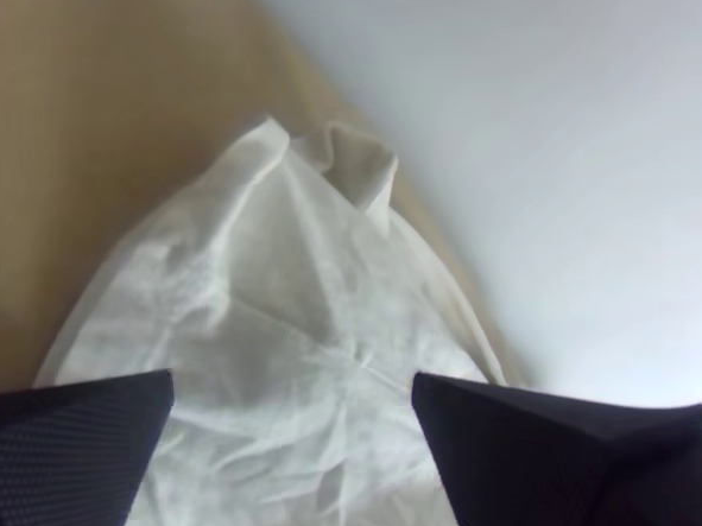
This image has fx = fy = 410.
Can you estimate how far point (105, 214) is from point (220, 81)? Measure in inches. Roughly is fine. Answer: 4 inches
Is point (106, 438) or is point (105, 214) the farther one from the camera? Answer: point (105, 214)
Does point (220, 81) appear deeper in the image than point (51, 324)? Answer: yes
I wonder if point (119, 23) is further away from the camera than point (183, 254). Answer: yes
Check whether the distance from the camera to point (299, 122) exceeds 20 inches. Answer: no
